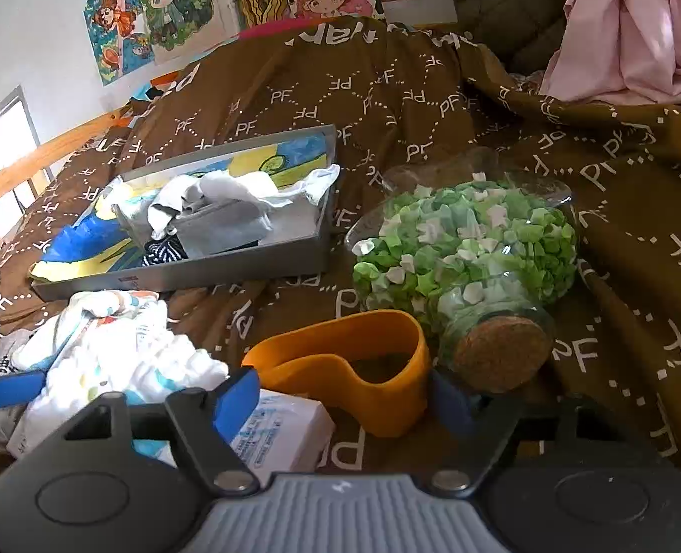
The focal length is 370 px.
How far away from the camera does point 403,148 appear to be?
0.417 m

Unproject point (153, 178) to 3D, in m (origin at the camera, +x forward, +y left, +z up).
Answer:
(0.511, 0.292, 0.153)

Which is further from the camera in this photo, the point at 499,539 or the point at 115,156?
the point at 115,156

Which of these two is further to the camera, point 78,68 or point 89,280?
point 78,68

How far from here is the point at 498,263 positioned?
0.556 feet

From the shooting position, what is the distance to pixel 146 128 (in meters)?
0.575

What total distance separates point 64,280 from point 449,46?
2.139 ft

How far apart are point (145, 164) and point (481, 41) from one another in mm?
644

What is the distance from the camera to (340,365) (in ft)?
0.538

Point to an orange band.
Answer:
[368, 366]

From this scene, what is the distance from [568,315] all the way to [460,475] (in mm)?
171

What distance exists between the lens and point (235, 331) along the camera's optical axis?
0.252 m

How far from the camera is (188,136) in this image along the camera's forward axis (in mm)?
529

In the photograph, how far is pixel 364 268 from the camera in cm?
21.1

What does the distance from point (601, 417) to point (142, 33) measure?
1.393 m

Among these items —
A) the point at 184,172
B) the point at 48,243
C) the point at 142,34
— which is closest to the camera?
the point at 48,243

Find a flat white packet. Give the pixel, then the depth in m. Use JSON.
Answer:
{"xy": [284, 436], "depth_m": 0.157}

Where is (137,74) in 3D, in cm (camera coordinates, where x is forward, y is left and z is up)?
(99.5, 69.7, 69.6)

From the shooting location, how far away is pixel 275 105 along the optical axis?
20.83 inches
